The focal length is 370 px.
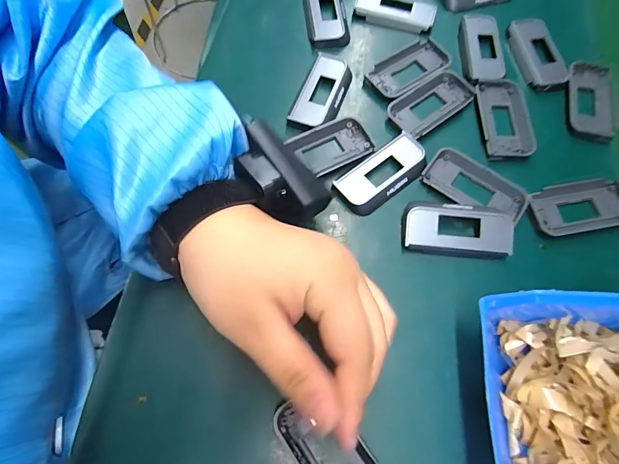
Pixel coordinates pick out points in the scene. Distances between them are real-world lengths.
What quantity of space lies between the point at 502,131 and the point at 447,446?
0.783ft

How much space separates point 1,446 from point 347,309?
16.9 centimetres

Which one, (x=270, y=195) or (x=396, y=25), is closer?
(x=270, y=195)

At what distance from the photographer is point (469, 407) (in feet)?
0.755

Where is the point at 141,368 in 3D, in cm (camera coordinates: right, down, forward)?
(-10.5, 8.6, 23.2)

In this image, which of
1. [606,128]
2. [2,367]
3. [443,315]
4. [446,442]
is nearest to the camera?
[2,367]

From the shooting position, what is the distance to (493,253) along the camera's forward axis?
260mm

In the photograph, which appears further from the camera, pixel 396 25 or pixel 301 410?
pixel 396 25

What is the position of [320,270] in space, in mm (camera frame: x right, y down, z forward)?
(5, 18, 175)

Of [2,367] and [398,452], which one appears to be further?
[398,452]

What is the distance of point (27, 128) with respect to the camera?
0.259 meters

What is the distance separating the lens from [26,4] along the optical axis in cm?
21.0

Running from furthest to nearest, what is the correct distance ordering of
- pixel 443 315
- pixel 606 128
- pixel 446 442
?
pixel 606 128 → pixel 443 315 → pixel 446 442

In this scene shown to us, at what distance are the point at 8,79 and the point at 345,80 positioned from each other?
231 mm

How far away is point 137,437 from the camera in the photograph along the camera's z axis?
22.1cm

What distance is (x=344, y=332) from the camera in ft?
0.565

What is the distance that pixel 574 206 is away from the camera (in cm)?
27.8

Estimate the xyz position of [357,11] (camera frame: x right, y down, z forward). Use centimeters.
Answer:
(4.4, -20.4, 34.1)

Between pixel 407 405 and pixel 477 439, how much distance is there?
43 millimetres

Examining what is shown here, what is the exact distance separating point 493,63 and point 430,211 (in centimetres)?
16.0

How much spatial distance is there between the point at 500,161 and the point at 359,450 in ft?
0.761

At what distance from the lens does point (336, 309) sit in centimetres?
17.2

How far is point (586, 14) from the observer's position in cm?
46.2
